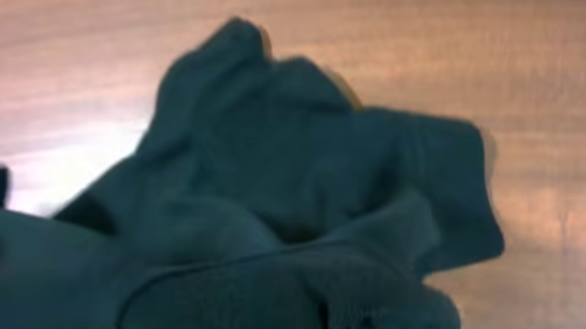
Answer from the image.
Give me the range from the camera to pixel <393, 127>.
38.4 centimetres
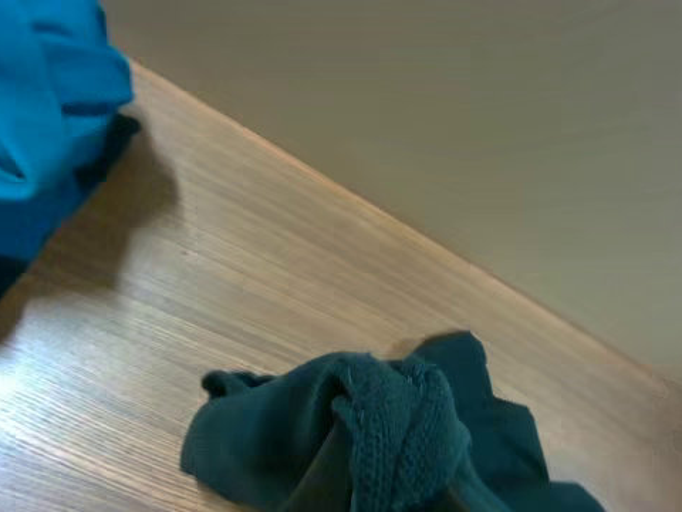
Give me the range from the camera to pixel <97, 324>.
40.8 centimetres
